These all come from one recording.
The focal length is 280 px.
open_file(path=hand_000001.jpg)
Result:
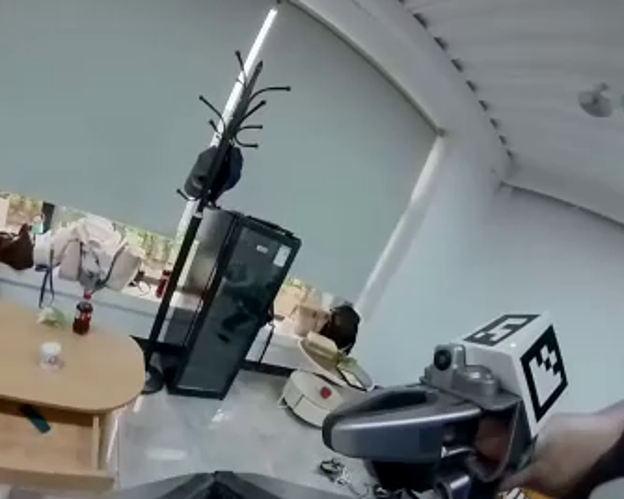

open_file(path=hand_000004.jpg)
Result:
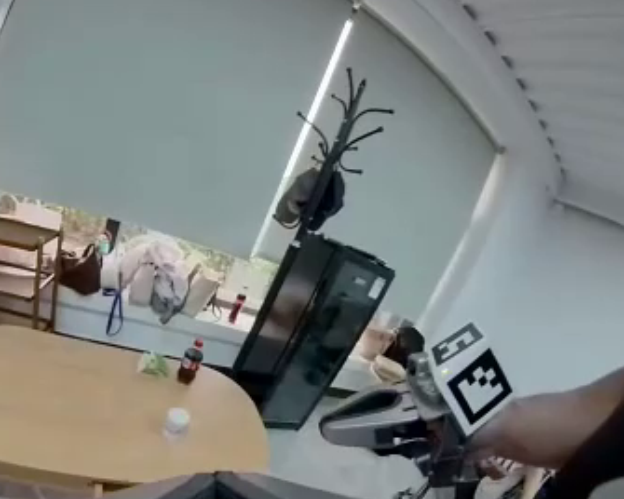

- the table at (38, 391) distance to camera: 0.4 meters
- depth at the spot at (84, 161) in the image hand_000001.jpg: 1.3 meters
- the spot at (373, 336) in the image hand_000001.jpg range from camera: 2.6 meters
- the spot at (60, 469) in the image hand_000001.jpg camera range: 0.3 meters
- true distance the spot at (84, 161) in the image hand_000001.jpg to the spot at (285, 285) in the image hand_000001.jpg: 1.7 meters
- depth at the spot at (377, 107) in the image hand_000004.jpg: 1.9 meters
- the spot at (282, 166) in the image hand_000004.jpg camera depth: 1.7 meters
